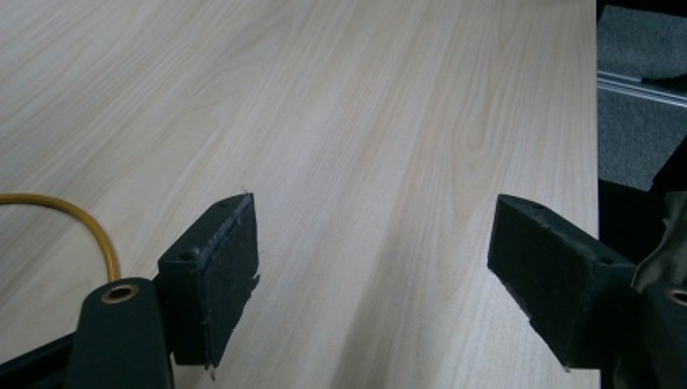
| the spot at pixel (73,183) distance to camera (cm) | 21 |
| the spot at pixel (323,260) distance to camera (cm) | 18 |
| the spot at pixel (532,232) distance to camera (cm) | 8 |
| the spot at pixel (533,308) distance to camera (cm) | 8 |
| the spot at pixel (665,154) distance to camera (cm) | 105 |
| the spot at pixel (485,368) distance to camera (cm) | 15 |
